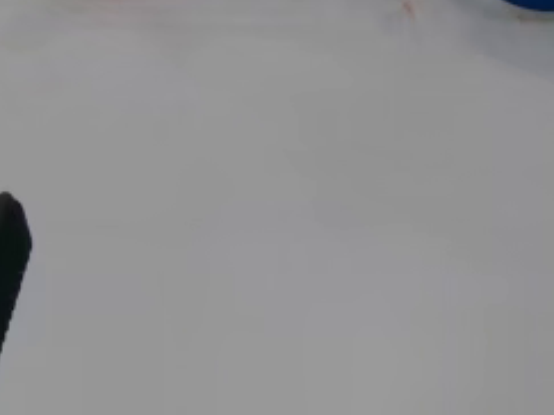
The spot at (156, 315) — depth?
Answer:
Approximately 11.5 inches.
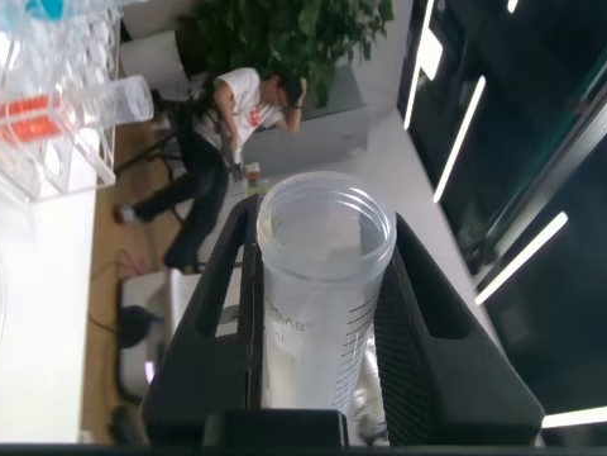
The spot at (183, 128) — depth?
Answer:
Approximately 97.8 inches.
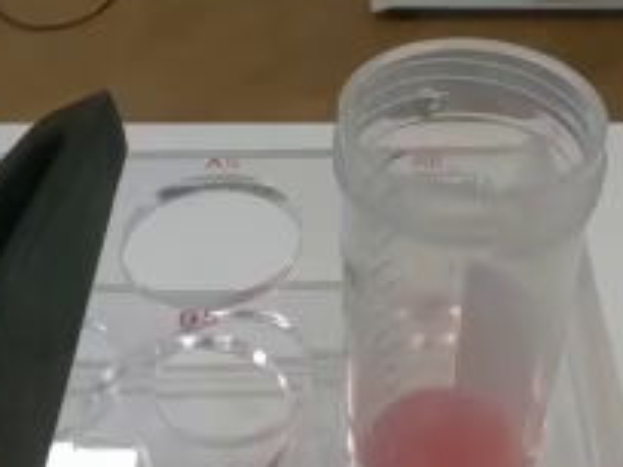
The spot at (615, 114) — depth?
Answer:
Approximately 55.7 inches.
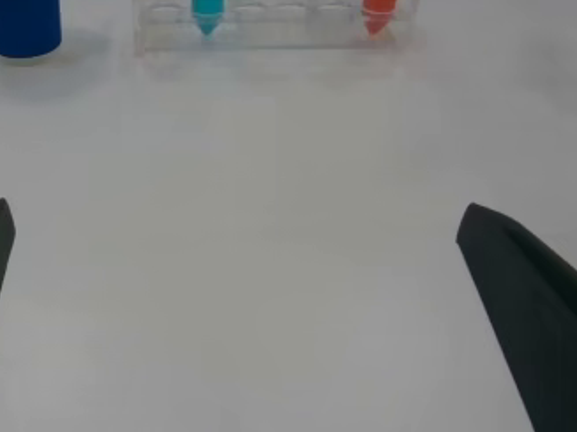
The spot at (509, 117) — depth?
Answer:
Approximately 18.1 inches.
